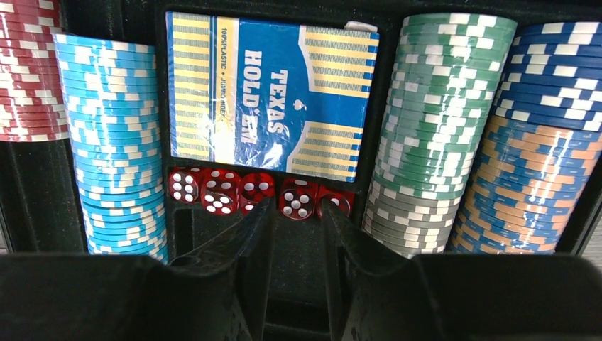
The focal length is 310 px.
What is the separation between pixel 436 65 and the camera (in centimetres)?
10.7

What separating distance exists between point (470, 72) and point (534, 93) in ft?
0.091

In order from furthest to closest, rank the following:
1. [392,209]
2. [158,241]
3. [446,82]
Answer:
1. [158,241]
2. [392,209]
3. [446,82]

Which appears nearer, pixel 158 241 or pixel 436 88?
pixel 436 88

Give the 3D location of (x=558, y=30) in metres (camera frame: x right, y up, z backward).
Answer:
(0.087, 0.048, -0.103)

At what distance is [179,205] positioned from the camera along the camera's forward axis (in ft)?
0.539

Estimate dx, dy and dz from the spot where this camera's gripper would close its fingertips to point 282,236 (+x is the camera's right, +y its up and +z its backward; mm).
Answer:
(-9, -22, -35)

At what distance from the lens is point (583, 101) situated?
10.4 centimetres

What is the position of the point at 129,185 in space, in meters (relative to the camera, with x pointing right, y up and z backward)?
(-0.082, -0.006, -0.144)

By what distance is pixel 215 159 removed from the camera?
0.487ft

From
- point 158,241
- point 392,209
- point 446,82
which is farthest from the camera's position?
point 158,241

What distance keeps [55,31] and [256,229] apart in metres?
0.129

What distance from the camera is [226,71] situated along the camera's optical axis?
0.440 ft

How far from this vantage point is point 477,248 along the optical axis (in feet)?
0.440

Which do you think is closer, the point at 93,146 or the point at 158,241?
the point at 93,146

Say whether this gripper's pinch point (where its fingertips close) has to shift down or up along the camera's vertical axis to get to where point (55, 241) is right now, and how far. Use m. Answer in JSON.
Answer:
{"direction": "down", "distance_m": 0.028}

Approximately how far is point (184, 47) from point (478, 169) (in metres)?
0.139

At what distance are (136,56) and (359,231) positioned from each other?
4.52 inches

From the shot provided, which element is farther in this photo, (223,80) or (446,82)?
(223,80)

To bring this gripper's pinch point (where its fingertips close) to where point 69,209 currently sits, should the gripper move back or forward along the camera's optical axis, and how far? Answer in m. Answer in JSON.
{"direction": "forward", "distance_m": 0.044}

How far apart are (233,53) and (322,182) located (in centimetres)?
7.1

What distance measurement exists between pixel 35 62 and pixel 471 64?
17.6 centimetres

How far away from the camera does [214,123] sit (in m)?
0.143

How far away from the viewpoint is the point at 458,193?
0.125 m

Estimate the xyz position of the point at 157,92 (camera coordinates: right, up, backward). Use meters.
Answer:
(-0.068, 0.037, -0.143)

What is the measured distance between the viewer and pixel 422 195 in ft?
0.401

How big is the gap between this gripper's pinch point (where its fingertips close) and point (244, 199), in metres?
0.027
